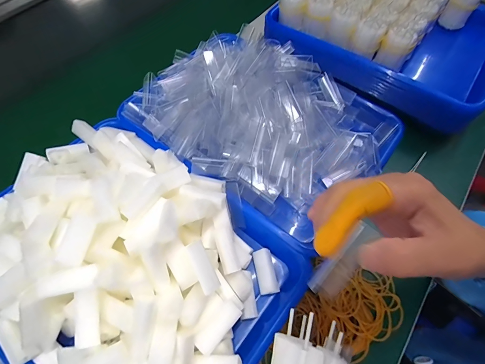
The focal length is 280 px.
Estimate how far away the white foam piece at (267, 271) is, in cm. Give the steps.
Opposite edges: (261, 248), (271, 294)
Real size ≈ 5.0 cm
Apparent size = √((271 - 261)² + (294 - 248)²) = 47 px
Depth = focal length × real size / apparent size = 280 × 5.0 / 47 = 29.8 cm
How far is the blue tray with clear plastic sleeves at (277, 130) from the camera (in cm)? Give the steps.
Opposite edges: (195, 50), (374, 175)
Real size ≈ 29.2 cm
Apparent size = √((374 - 195)² + (175 - 50)²) = 218 px
Depth = focal length × real size / apparent size = 280 × 29.2 / 218 = 37.5 cm
